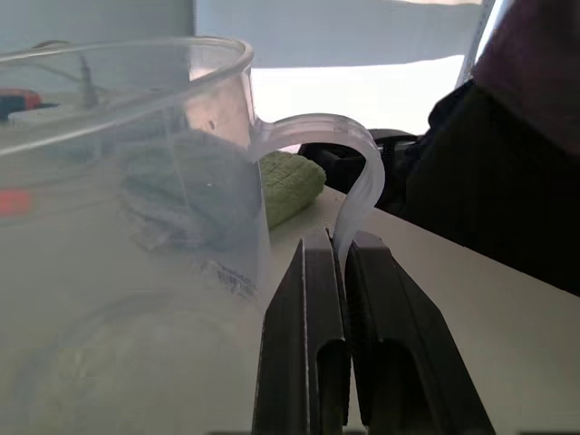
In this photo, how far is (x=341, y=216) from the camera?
0.085 meters

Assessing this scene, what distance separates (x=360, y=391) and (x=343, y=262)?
0.026 metres

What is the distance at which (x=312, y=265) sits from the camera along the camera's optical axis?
74 mm

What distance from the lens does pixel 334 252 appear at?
7.8cm

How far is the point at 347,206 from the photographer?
8.5 cm

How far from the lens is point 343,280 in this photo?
0.079m

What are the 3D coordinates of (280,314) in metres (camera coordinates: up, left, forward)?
(-0.017, 0.001, 0.065)

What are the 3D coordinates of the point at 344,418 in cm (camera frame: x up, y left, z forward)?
(-3.8, -1.1, 6.7)

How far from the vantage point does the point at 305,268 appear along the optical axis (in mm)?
74

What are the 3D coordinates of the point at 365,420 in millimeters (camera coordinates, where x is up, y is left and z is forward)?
(-40, -16, 69)

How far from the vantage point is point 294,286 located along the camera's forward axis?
70 mm

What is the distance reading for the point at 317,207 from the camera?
30.9 centimetres

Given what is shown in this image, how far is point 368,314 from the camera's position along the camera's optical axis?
63mm
